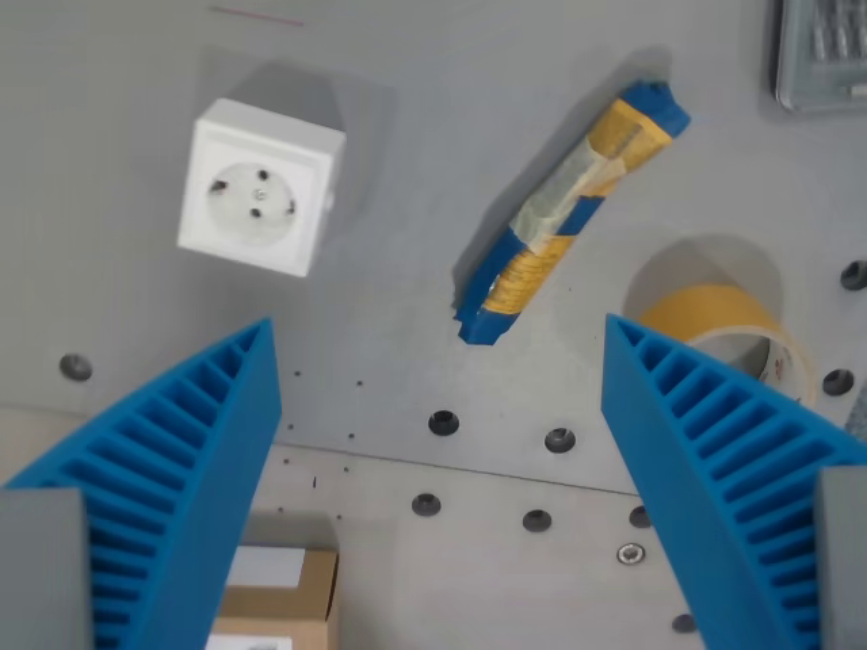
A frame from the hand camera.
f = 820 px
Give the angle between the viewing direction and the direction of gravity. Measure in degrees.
25°

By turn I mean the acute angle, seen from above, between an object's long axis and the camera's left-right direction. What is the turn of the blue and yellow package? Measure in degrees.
55°

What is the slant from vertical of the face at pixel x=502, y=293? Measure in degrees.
71°

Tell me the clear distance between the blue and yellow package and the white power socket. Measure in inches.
3.1 inches

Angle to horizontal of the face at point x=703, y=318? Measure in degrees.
90°

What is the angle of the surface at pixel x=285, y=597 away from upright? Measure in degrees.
0°

